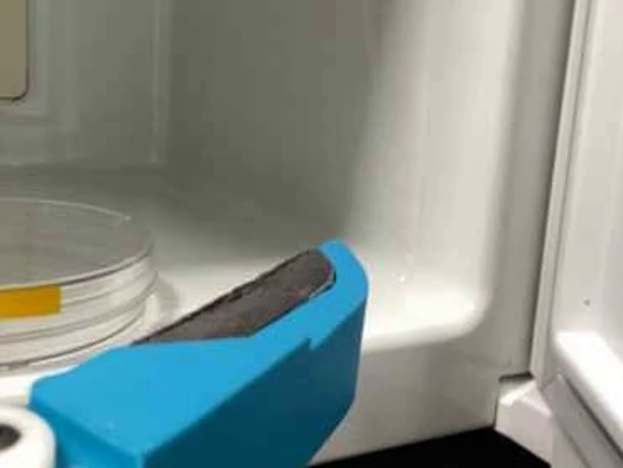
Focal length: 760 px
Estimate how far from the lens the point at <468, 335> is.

16.4 cm.

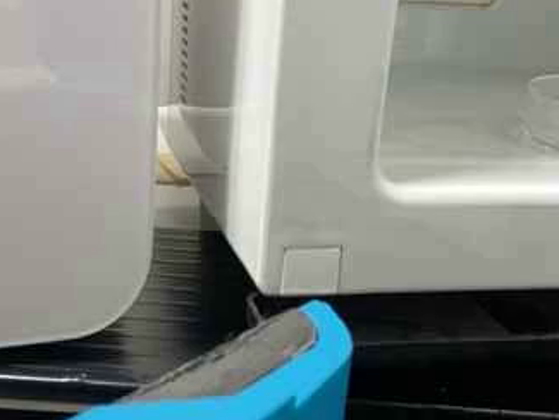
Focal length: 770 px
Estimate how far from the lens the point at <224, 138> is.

25.7 cm.

